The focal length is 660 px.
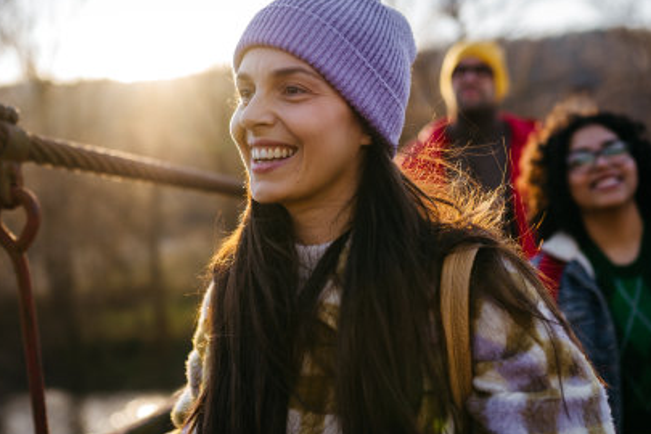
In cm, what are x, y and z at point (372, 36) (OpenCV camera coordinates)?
(9, -37, 137)

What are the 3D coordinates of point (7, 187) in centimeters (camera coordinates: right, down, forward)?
(-72, -7, 146)

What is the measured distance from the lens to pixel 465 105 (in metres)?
4.24

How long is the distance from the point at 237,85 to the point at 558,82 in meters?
20.9

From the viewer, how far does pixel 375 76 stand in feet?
4.45

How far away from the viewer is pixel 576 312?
2.22 metres

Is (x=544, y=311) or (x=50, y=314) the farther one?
(x=50, y=314)

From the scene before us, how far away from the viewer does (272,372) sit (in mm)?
1240

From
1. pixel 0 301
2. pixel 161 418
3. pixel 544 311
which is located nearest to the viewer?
pixel 544 311

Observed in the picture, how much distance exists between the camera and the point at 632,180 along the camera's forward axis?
244cm

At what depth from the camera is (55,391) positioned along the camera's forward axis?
15166 mm

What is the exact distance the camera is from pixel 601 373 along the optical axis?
2178mm

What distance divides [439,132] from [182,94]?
1550cm

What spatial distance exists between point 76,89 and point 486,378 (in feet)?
59.3

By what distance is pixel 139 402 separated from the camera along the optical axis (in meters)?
14.4

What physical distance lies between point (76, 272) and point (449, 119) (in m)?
15.9

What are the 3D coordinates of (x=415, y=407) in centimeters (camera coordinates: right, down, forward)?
(15, 32, 112)

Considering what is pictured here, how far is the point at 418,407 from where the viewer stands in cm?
112

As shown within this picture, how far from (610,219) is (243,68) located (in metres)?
1.65

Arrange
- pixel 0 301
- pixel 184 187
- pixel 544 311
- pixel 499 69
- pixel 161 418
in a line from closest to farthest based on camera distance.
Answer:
1. pixel 544 311
2. pixel 161 418
3. pixel 184 187
4. pixel 499 69
5. pixel 0 301

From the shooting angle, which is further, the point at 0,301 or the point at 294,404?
the point at 0,301

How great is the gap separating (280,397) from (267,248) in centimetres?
32

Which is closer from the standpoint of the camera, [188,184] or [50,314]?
[188,184]
